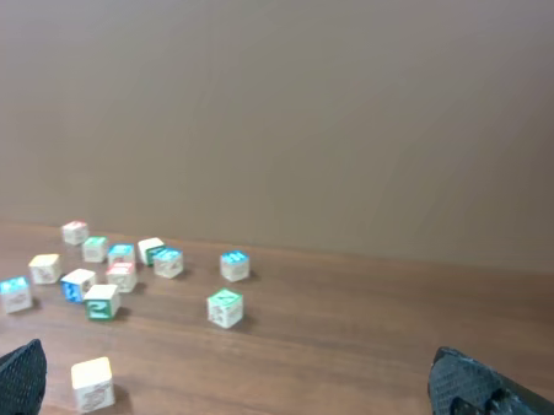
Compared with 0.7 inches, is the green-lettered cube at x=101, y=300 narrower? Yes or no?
no
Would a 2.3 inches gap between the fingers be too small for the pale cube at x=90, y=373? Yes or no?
no
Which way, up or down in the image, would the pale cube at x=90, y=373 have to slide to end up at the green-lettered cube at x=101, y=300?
up
